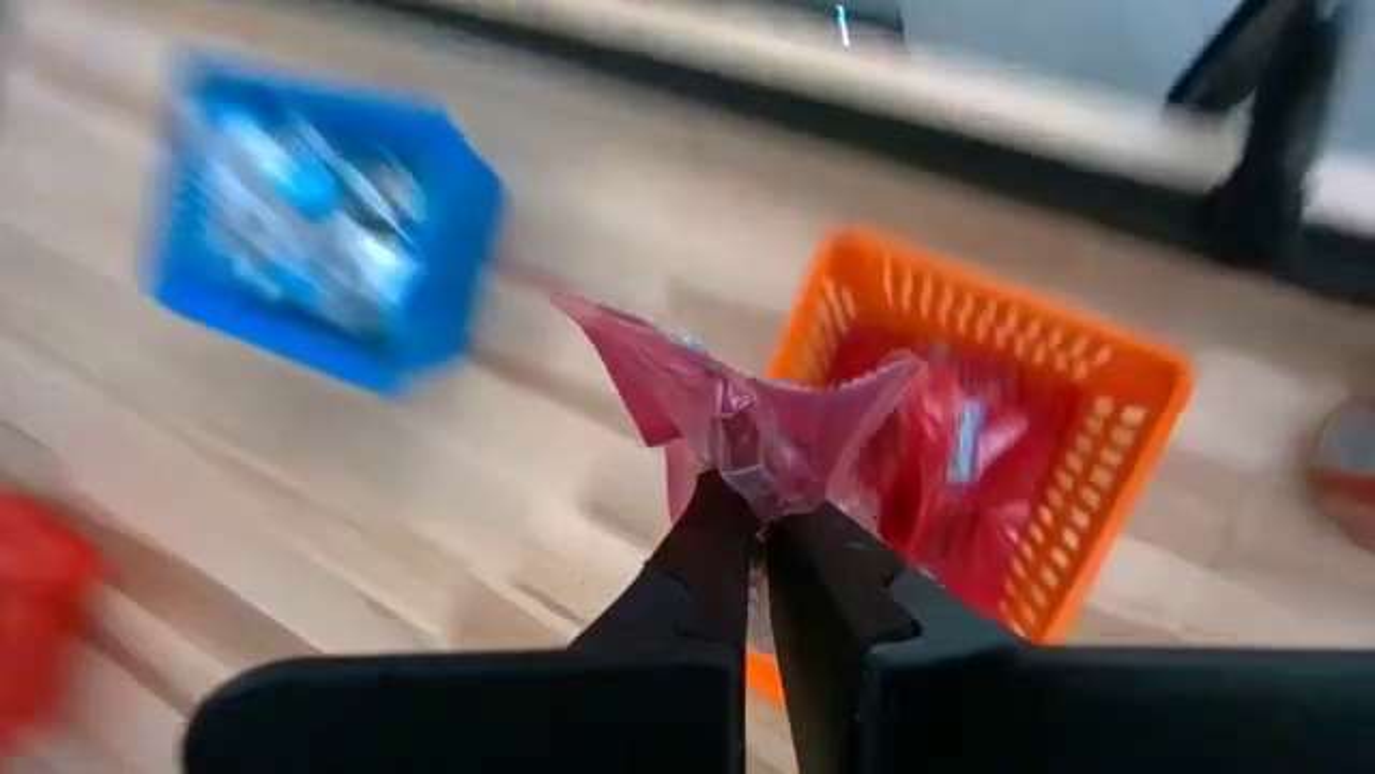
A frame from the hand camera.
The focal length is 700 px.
The blue basket @ (402, 125) width, in inches? Leave out the unit.
=> 6.2
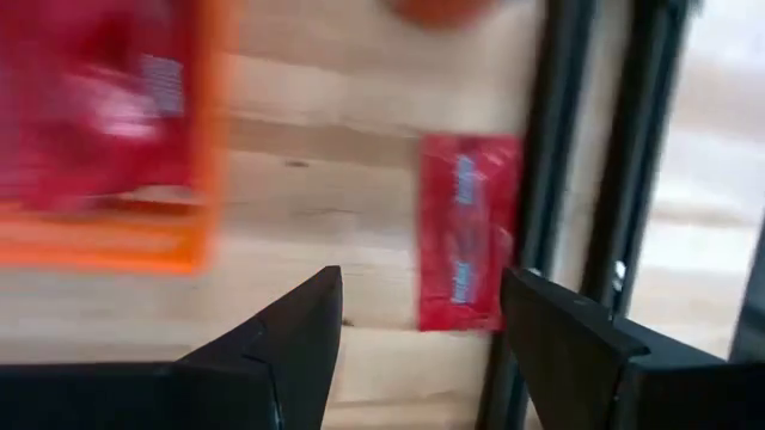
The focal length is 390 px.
The red candy packet @ (471, 165) width, in inches? Leave out the unit.
=> 2.2
